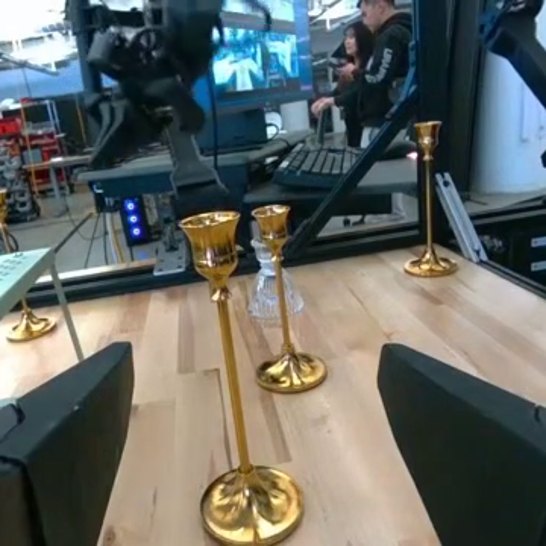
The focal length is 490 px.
Is the gold candle stick holder located at (x=251, y=505) inside 27 cm of the manipulator's finger tips? Yes or no?
yes
